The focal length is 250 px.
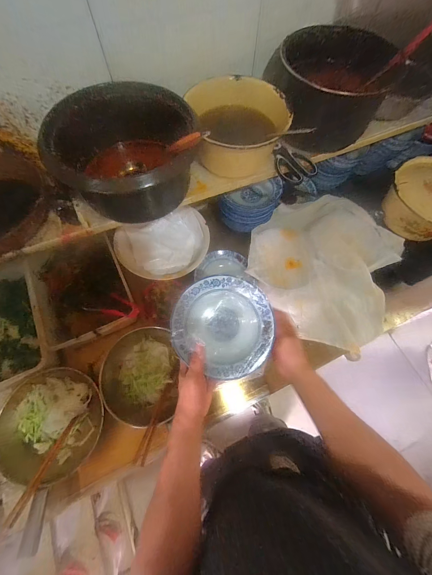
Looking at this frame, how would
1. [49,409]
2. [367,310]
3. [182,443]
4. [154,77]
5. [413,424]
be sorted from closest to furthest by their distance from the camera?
[182,443] < [154,77] < [49,409] < [367,310] < [413,424]

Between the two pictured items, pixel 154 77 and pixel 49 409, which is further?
pixel 49 409

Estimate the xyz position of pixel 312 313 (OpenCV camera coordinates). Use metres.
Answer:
(0.270, 0.073, 0.687)

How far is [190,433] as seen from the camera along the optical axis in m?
0.365

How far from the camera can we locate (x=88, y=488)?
0.580m

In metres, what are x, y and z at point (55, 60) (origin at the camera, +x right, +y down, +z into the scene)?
(-0.266, -0.375, 0.408)

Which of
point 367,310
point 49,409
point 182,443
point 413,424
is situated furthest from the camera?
point 413,424

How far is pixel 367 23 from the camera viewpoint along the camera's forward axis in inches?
21.76

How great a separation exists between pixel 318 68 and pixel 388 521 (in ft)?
2.604

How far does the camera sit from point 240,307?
435 mm

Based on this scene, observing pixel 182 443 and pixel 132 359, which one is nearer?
pixel 182 443

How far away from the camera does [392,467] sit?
345 mm

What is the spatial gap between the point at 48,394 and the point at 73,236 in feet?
1.216

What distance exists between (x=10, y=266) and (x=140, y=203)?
0.534m

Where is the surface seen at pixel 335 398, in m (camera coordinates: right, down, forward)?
(0.198, 0.184, 0.411)

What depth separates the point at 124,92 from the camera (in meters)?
0.431

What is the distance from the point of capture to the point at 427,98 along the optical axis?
2.016ft

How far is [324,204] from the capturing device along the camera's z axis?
2.523ft

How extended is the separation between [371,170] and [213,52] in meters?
0.622

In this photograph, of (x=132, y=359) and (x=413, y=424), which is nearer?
(x=132, y=359)

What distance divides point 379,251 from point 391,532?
0.620 metres

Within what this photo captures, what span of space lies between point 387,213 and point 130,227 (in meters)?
0.743

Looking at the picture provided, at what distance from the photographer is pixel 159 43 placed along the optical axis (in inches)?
18.06
